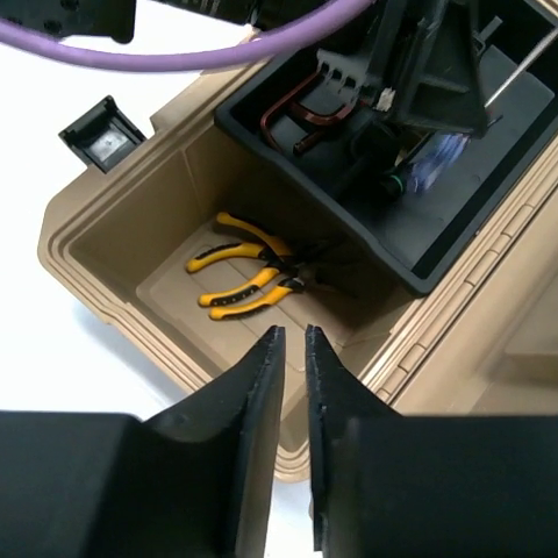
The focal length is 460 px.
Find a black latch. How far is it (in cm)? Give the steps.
Position in the image: (102, 136)
Endpoints: (79, 156), (124, 117)
Size in the image = √((124 - 79)² + (156 - 117)²) = 60 px
True size ≈ 4.6 cm
Distance from the camera = focal length × true size / size in the image = 460 × 4.6 / 60 = 35.3 cm
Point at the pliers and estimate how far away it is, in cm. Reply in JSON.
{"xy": [281, 260], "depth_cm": 46.9}
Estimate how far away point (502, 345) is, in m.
0.30
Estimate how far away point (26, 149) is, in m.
0.48
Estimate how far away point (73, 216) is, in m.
0.29
